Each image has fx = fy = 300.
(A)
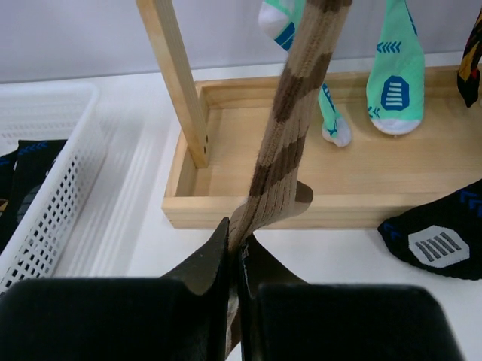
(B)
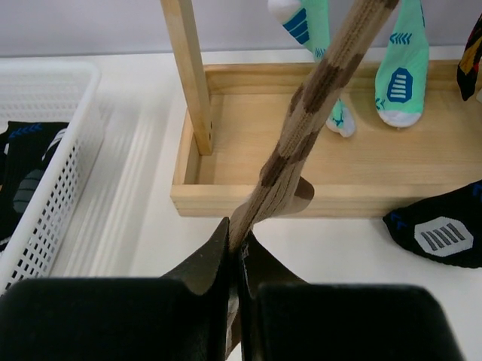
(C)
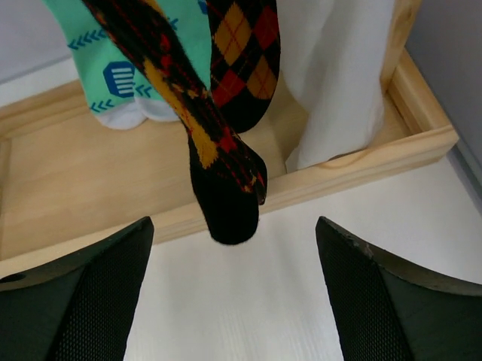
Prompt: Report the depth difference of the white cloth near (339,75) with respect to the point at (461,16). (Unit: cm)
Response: Roughly -11.5 centimetres.

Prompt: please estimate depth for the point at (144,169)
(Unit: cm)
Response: Roughly 37.2 centimetres.

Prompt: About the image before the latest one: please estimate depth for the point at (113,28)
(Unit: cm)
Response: Roughly 56.1 centimetres.

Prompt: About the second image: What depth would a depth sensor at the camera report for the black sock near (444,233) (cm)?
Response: Roughly 28.2 centimetres.

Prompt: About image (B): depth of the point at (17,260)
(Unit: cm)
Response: Roughly 24.7 centimetres.

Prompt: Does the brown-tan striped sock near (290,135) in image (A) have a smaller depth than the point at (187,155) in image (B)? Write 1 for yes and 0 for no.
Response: 1

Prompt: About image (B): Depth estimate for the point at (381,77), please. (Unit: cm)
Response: Roughly 39.9 centimetres.

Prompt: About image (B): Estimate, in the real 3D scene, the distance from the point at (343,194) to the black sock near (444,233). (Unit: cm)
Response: Roughly 10.0 centimetres.

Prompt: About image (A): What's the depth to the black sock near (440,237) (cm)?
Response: Roughly 26.4 centimetres.

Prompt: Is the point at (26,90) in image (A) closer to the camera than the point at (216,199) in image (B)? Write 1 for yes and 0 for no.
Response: 0

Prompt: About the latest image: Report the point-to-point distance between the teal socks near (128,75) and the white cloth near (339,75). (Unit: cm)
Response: Roughly 28.5 centimetres.

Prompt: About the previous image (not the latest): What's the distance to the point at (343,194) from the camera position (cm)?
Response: Roughly 31.4 centimetres.

